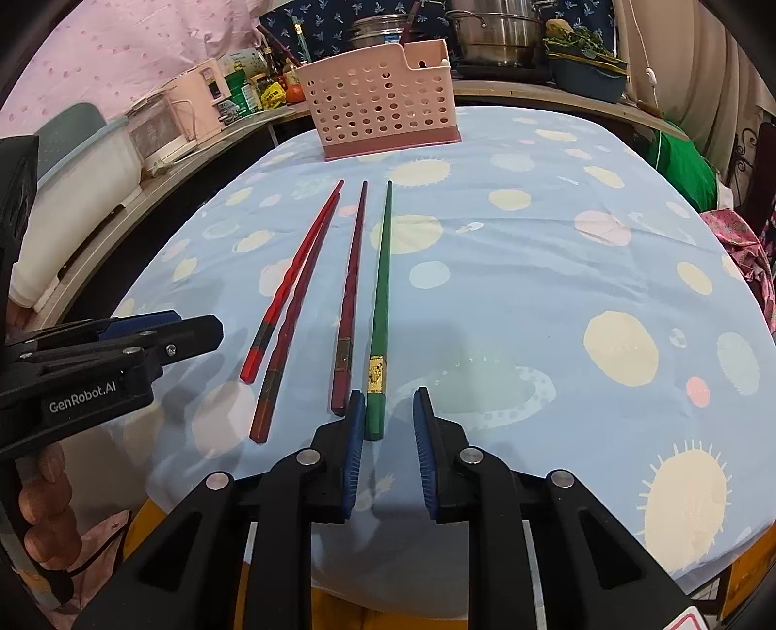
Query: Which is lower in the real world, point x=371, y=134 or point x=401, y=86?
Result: point x=371, y=134
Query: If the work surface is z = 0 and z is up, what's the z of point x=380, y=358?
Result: 0.0 centimetres
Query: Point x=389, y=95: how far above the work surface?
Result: 7.5 centimetres
